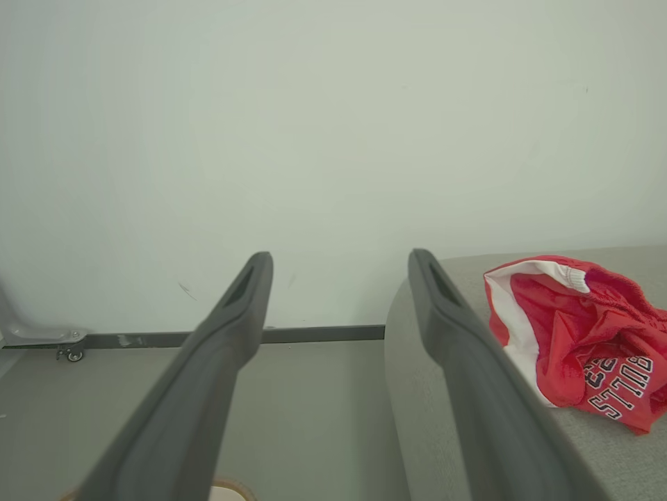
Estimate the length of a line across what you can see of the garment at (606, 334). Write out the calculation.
True span ≈ 12.5 cm
Endpoints: (583, 410), (624, 277)
Span in the image = √((624 - 583)² + (410 - 277)²) = 139 px
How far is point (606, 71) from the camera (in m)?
0.593
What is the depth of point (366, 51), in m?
0.598
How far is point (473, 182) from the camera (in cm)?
70.5
